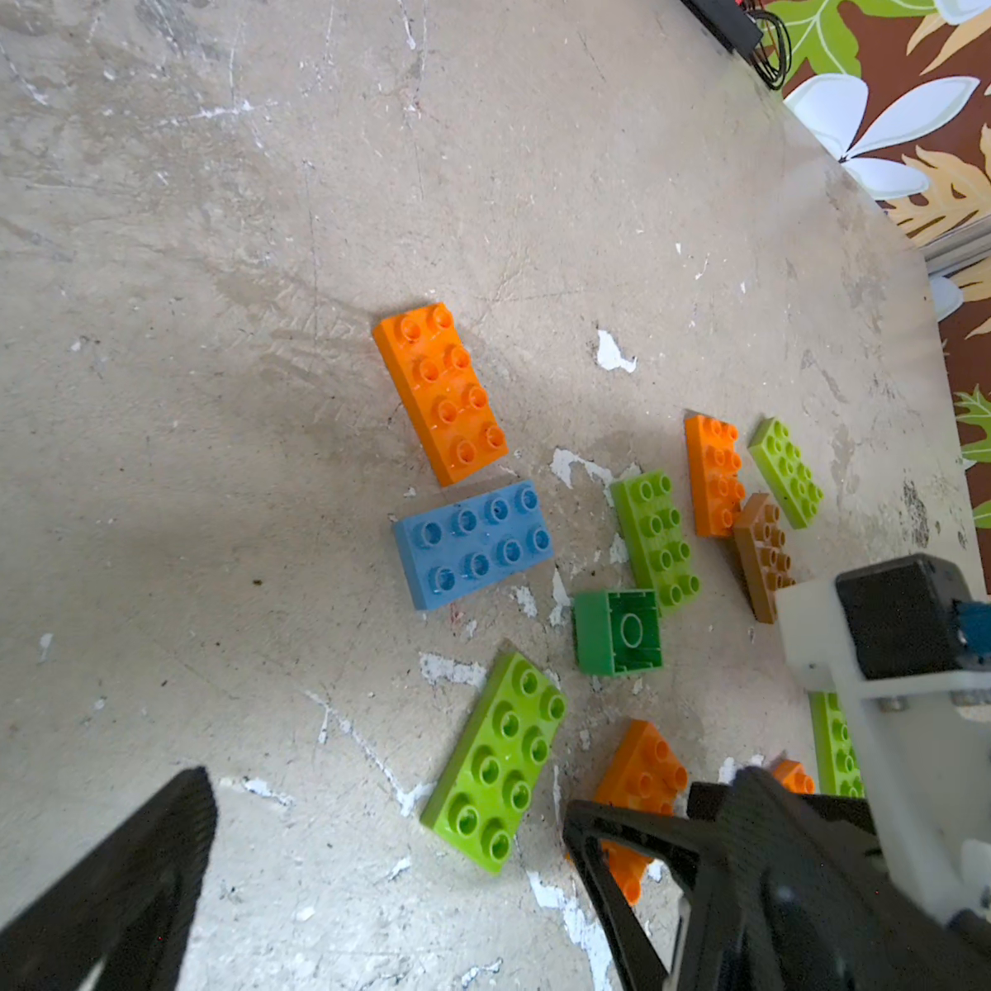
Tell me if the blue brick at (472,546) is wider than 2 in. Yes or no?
No.

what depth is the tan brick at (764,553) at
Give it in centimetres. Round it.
About 30 cm.

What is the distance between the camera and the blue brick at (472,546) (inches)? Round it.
About 8 in.

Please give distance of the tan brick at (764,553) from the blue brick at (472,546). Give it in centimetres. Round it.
About 18 cm.

